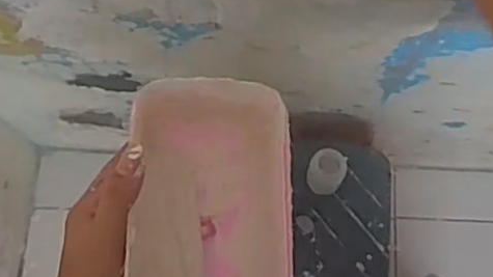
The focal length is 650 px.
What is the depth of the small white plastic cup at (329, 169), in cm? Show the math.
Opposite edges: (326, 147), (326, 195)
Real size: about 7.2 cm
Size in the image = 195 - 147 = 48 px
Depth = focal length * real size / size in the image = 650 * 7.2 / 48 = 97.5 cm
